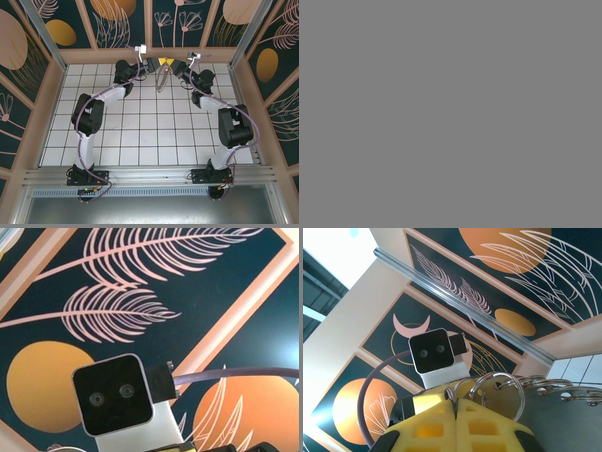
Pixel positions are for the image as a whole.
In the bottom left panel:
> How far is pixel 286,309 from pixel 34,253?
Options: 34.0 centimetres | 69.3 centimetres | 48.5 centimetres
48.5 centimetres
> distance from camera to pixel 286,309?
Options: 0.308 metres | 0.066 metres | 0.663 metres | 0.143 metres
0.663 metres
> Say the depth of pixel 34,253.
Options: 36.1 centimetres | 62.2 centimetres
62.2 centimetres
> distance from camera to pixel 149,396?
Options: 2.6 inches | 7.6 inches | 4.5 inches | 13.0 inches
7.6 inches
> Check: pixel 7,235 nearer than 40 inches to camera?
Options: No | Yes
Yes
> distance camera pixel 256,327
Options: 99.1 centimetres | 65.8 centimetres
65.8 centimetres
